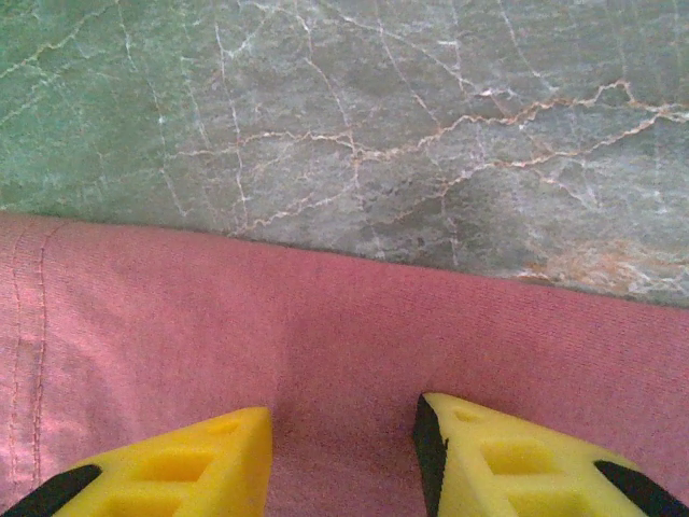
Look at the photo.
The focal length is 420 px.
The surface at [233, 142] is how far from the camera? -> 9.8 cm.
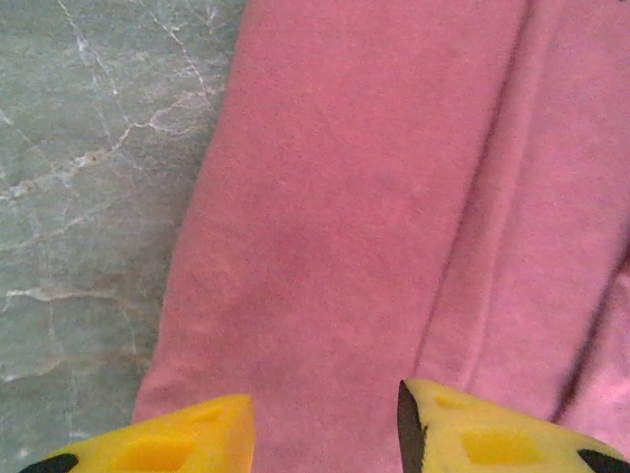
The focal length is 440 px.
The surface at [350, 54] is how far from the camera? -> 12.4 cm.
